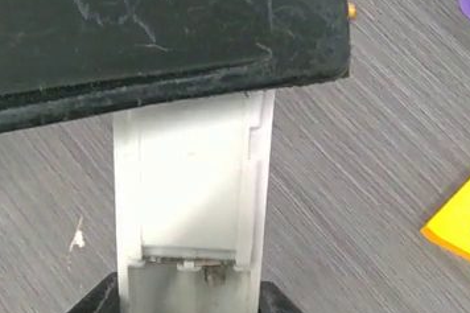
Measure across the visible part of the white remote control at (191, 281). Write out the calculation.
True size ≈ 3.0 cm
Edge pixels: (118, 278), (259, 284)
Size in pixels = √((259 - 118)² + (284 - 278)²) = 141 px
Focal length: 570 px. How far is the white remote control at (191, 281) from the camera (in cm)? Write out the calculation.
Distance = focal length · true size / size in pixels = 570 · 3.0 / 141 = 12.1 cm
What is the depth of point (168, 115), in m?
0.10
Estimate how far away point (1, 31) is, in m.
0.09
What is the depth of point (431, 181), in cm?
36.4
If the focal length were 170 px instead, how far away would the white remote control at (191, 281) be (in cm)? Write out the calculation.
Distance = focal length · true size / size in pixels = 170 · 3.0 / 141 = 3.6 cm
